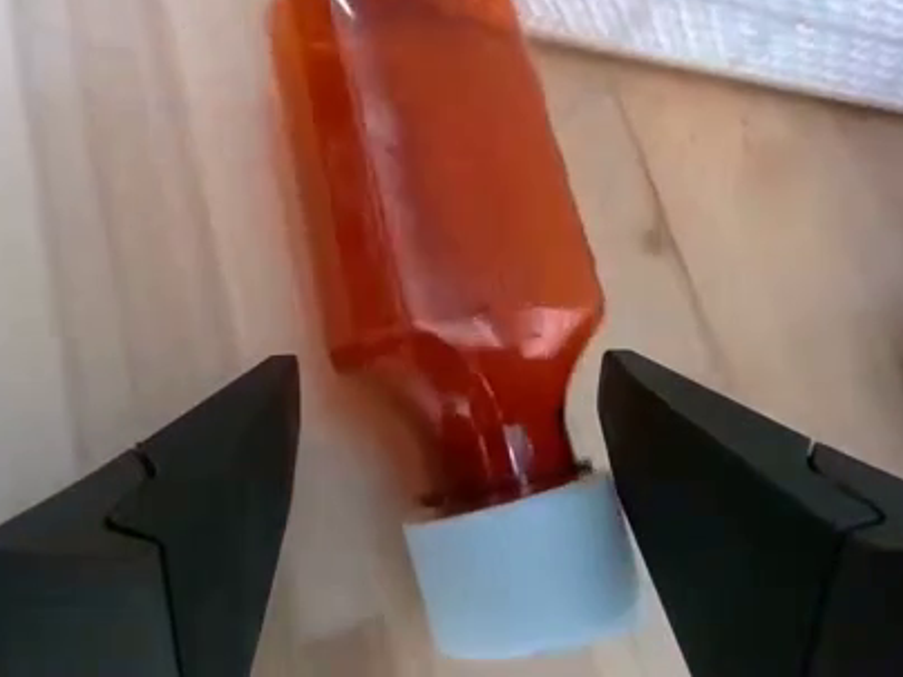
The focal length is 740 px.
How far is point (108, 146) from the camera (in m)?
0.12
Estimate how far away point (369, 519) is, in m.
0.12
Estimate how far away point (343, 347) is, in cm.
10.1
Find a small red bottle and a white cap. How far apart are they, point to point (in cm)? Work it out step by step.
Small red bottle: pixel (454, 267), depth ≈ 9.7 cm
White cap: pixel (524, 564), depth ≈ 9.1 cm
Difference across the image ≈ 3.8 cm
Depth difference = 9.7 - 9.1 = 0.6 cm
Total distance = √(difference across the image² + depth difference²) = √(3.8² + 0.6²) = 3.8 cm
